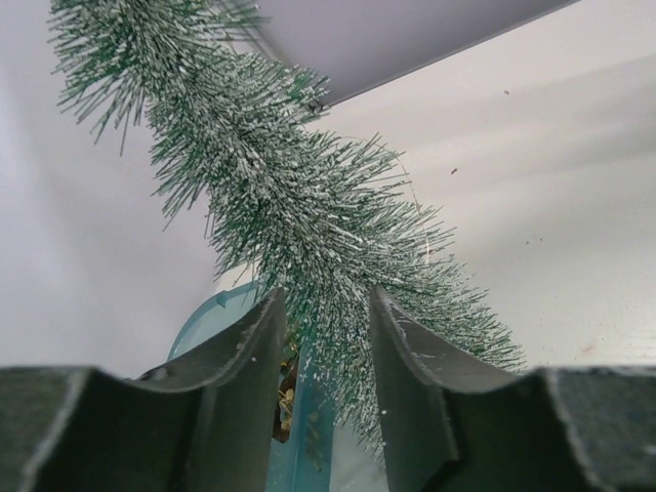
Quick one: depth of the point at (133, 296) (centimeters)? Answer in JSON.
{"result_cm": 63.5}
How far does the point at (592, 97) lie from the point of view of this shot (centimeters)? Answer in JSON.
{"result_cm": 44.3}
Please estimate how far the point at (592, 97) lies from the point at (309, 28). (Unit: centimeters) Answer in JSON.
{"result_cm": 57.1}
